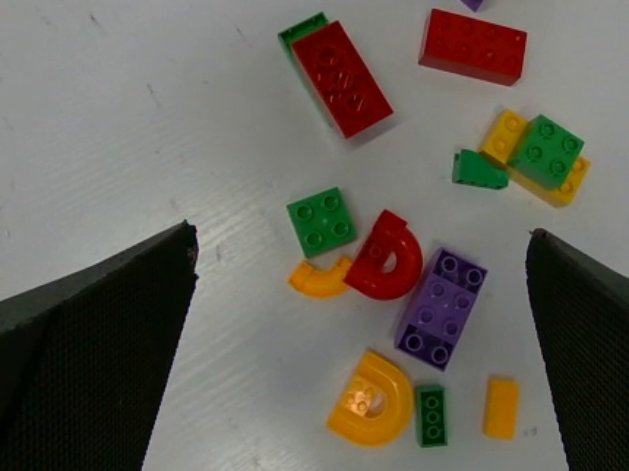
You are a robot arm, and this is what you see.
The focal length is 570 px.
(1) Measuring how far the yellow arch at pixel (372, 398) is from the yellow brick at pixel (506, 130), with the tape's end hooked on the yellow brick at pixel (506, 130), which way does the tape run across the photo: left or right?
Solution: Left.
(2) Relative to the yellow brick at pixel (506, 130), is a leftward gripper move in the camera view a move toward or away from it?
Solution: Away from.
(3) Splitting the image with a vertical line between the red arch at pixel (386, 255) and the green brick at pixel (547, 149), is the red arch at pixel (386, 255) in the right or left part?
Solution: Left.
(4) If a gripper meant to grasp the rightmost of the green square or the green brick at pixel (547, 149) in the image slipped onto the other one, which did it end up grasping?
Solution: The green square.
